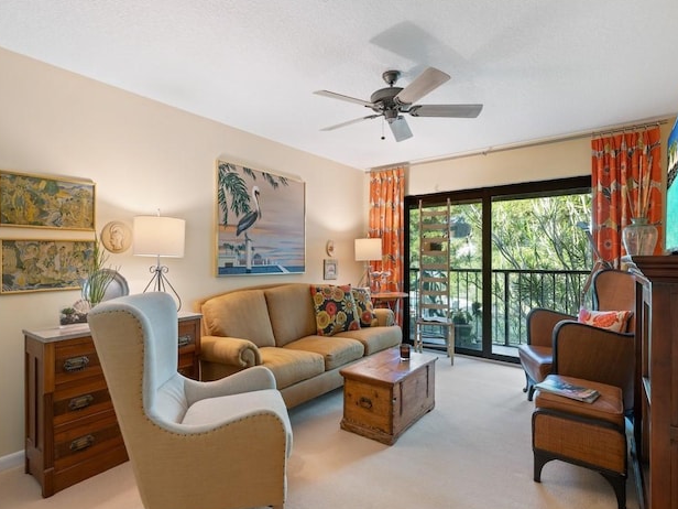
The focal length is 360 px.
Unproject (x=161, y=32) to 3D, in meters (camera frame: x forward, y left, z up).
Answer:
(1.99, 0.99, 1.24)

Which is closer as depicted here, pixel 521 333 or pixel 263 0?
pixel 263 0

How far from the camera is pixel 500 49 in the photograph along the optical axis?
7.09 feet

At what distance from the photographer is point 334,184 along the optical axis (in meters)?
4.71

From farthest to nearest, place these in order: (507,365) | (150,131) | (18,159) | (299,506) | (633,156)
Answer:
(507,365) > (633,156) > (150,131) > (18,159) > (299,506)

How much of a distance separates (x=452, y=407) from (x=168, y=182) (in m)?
3.01

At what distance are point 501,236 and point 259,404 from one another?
3.70m

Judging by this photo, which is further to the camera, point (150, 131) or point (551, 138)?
point (551, 138)

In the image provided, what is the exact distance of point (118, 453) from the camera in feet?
7.01

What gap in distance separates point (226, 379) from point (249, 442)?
2.20 feet

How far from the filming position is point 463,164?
444 cm

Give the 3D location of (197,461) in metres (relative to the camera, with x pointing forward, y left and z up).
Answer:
(1.40, 0.56, -0.81)

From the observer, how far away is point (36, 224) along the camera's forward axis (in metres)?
2.22

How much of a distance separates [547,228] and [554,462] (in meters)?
2.78

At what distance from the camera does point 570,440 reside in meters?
1.89

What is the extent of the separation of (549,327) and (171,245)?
128 inches

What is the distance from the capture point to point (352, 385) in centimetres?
254

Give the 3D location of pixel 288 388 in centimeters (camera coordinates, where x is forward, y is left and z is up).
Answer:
(263, 37, -99)

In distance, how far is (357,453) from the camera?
225 centimetres

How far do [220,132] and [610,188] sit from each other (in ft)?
12.4

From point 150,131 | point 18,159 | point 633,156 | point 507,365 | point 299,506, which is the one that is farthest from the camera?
point 507,365

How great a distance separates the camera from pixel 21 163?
7.16ft
